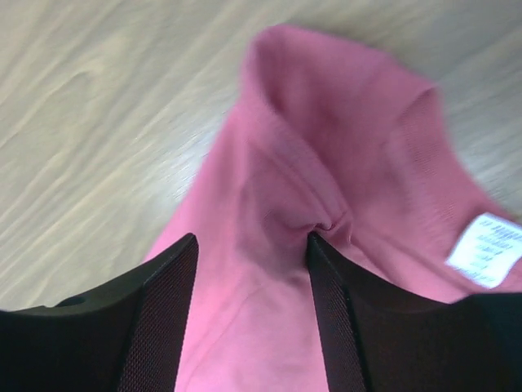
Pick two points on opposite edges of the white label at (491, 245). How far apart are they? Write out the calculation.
Physical size ~ 3.1 cm
Edges: (469, 278), (508, 221)
Size in the image = sqrt((508 - 469)**2 + (278 - 221)**2) = 69 px
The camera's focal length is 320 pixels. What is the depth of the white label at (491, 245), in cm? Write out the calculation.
Depth = focal length * physical size / size in the image = 320 * 3.1 / 69 = 14.4 cm
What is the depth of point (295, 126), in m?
0.15
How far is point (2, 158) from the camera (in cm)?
20.7
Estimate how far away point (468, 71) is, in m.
0.13
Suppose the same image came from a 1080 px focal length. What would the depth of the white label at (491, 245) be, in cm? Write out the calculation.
Depth = focal length * physical size / size in the image = 1080 * 3.1 / 69 = 48.5 cm
